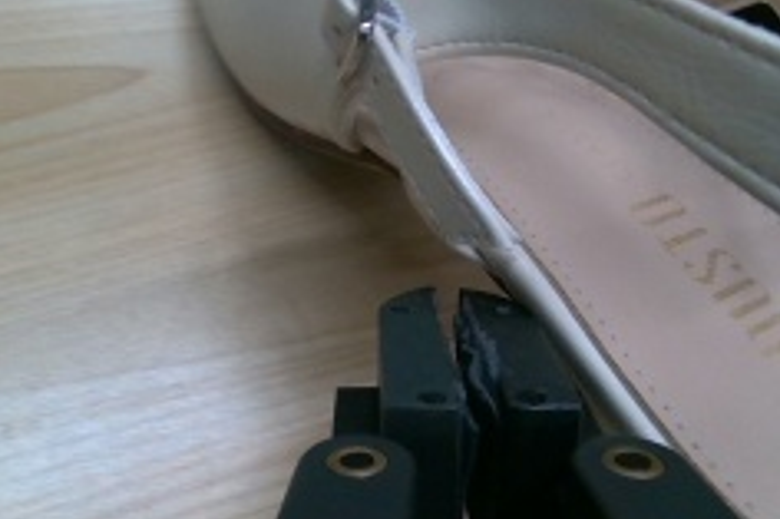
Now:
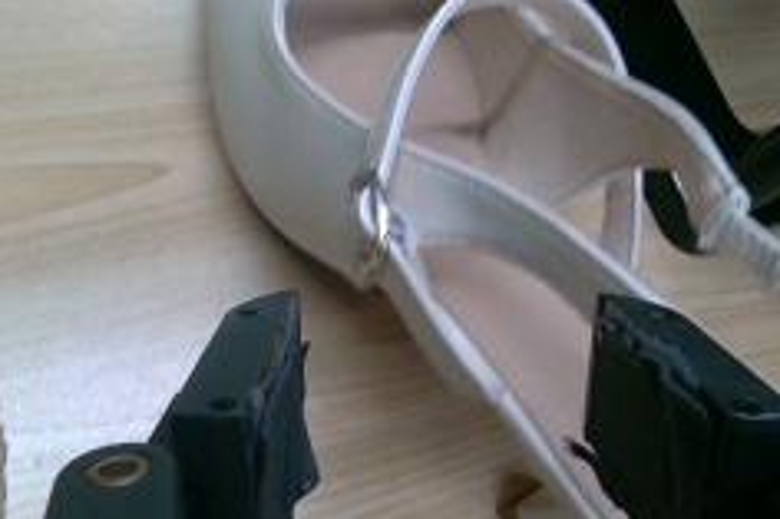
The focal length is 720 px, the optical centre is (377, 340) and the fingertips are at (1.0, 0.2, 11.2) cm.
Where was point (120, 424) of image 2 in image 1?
[111, 378]
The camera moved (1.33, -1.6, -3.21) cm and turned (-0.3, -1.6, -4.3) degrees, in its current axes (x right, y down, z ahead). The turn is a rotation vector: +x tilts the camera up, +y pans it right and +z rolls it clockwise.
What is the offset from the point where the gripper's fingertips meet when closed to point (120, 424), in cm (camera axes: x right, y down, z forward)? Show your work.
In image 1: (111, 378)
Lens distortion: small
Without the rotation = (111, 378) rotated by (0.3, 1.6, 4.3) degrees = (132, 355)
Disparity in y = 355 - 424 = -69 px
Pixels from centre = 355 - 340 = 15 px
Depth = (focal length × move down - pixels from centre × move ahead) / disparity = (720 × (-1.6) - 15 × (-3.21)) / (-69) = (-1152 - (-48.15)) / (-69) = -1103.85 / (-69) = 16.0 cm
Right of the camera = (x - centre x) × depth / focal length = (120 - 377) × 16.0 / 720 = -5.7 cm
Down from the camera = (y - centre y) × depth / focal length = (424 - 340) × 16.0 / 720 = 1.9 cm
From the fingertips = (right, down, depth) - fingertips = (-5.7, 1.9, 16.0) - (1.0, 0.2, 11.2) = (-6.7, 1.7, 4.8) cm
Would closing now pinch that exact spot? no
